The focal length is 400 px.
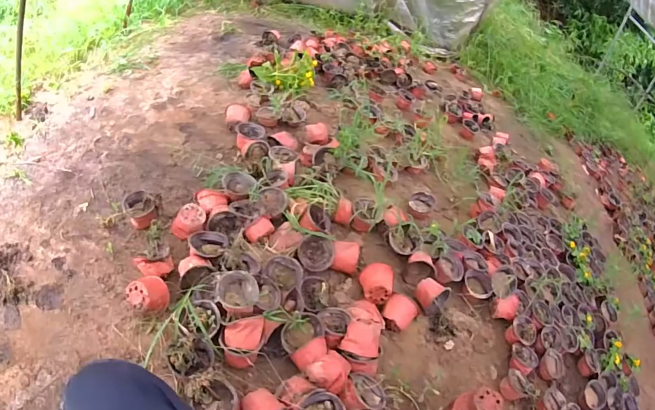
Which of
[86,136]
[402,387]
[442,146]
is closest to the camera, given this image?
[402,387]

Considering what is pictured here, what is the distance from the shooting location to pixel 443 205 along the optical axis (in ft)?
4.962

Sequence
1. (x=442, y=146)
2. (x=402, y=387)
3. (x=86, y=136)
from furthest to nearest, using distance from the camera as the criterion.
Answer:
(x=442, y=146) → (x=86, y=136) → (x=402, y=387)

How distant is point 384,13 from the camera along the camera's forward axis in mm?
2776

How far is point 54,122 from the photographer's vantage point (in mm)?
1267

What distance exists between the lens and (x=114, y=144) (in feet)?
4.045

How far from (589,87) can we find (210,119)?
10.035 ft

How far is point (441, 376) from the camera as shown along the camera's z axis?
95.3 cm

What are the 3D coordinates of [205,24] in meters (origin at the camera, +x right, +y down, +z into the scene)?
(-0.745, -1.194, 2.300)

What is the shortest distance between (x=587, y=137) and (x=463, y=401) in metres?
2.964

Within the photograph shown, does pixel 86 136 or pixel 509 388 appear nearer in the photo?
pixel 509 388

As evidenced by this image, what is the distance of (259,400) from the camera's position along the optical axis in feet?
2.362

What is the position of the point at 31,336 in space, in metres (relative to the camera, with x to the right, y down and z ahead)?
(-0.697, 0.296, 0.705)

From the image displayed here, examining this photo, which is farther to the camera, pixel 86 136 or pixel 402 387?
pixel 86 136

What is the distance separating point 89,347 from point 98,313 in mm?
89

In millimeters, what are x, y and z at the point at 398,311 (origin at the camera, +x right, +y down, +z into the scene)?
(188, 271, 999)

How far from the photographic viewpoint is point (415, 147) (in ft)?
5.296

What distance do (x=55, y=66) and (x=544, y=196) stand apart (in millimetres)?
2461

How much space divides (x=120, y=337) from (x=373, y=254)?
73.8 centimetres

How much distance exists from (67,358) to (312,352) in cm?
57.1

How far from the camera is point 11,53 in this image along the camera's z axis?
58.42 inches

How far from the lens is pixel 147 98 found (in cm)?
149.2
